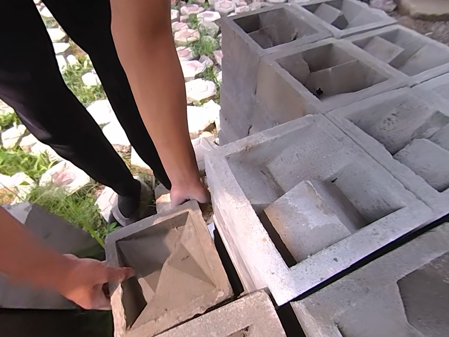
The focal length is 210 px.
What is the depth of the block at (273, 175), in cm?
30.1
